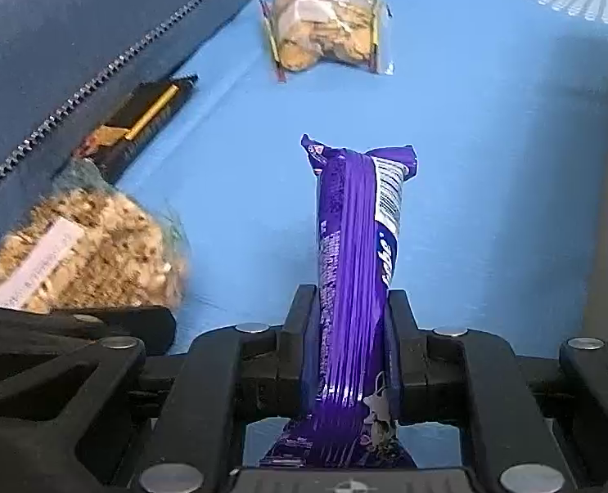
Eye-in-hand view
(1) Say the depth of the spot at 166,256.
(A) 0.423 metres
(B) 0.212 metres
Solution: B
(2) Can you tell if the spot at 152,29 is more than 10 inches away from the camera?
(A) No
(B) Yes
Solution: B
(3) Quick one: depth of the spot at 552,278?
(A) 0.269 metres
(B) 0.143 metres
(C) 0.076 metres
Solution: A
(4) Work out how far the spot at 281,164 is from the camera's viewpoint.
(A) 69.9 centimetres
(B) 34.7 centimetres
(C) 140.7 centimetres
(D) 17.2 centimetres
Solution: B
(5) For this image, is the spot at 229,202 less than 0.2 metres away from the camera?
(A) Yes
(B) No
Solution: B
